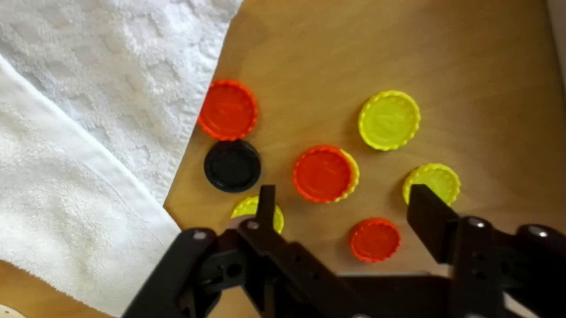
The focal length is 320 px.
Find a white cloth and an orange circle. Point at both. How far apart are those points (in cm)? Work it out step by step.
White cloth: at (110, 110), depth ≈ 16.4 cm
Orange circle: at (323, 174), depth ≈ 18.3 cm
Offset in the image plane ≈ 11.5 cm
Depth offset = 18.3 - 16.4 = 1.9 cm
Total distance = √(offset in the image plane² + depth offset²) = √(11.5² + 1.9²) = 11.7 cm
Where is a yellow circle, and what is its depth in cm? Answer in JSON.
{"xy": [354, 179], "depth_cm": 17.9}
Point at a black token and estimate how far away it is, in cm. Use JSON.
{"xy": [232, 166], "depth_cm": 18.1}
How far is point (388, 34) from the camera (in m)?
0.157
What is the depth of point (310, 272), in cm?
8.9
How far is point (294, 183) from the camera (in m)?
0.185
